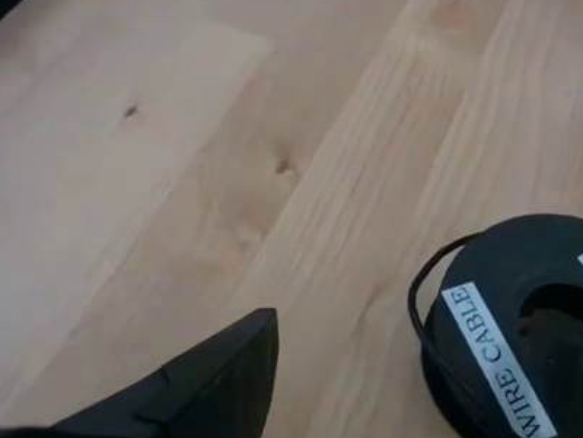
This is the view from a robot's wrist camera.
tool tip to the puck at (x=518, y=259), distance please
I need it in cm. 4.7
